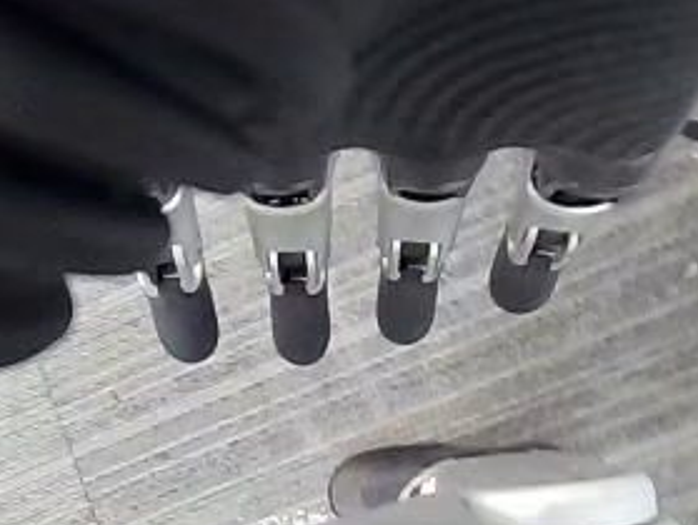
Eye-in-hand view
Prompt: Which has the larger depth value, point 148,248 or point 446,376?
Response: point 446,376

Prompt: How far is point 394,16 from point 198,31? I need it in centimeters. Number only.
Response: 2.0

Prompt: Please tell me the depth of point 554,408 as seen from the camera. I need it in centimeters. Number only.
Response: 56.2

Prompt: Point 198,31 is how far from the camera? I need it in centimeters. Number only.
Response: 6.5

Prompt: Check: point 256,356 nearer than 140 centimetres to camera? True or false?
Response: True

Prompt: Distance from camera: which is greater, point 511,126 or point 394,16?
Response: point 511,126

